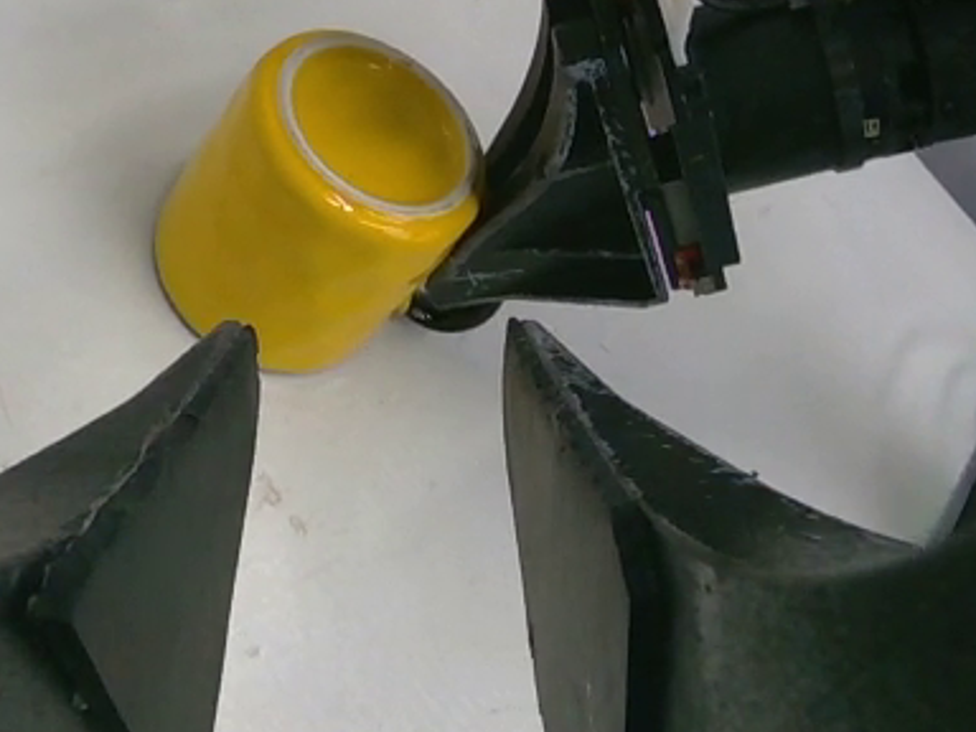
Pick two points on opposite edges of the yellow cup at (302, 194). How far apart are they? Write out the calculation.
Actual size ≈ 7.8 cm
Endpoints: (215, 129), (418, 281)
Size in pixels = √((418 - 215)² + (281 - 129)²) = 254 px
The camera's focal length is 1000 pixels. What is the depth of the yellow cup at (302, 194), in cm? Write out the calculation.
Depth = focal length · actual size / size in pixels = 1000 · 7.8 / 254 = 30.7 cm
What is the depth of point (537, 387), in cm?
11.7
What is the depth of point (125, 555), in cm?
7.6
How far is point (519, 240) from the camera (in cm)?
31.6
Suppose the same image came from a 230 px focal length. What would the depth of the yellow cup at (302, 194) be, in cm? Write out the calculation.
Depth = focal length · actual size / size in pixels = 230 · 7.8 / 254 = 7.1 cm
